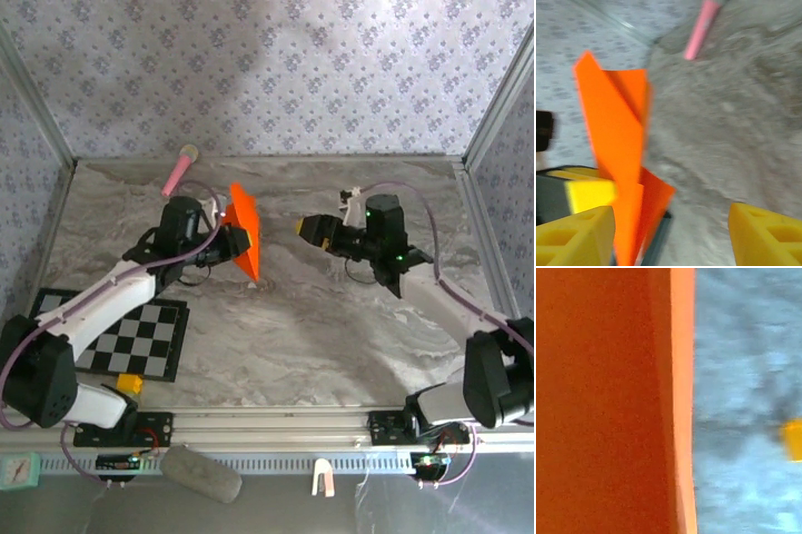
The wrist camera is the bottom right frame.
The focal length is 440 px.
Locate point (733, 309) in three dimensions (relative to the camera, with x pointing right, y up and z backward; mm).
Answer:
(70, 99, -473)

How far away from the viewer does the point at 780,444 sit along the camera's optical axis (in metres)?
0.49

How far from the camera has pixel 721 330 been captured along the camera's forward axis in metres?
0.45

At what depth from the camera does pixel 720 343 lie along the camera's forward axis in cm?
44.4

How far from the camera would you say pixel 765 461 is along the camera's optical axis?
18.21 inches

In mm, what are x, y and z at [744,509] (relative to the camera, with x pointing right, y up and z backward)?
(73, -104, -424)

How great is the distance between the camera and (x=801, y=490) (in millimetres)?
505

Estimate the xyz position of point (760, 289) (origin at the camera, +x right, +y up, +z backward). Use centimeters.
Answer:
(10.9, 13.2, -52.3)

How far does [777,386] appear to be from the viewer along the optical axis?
0.51 m

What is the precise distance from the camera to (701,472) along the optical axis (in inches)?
15.33

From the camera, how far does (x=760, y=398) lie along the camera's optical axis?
0.48 metres

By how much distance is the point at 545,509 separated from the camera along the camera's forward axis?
0.360ft
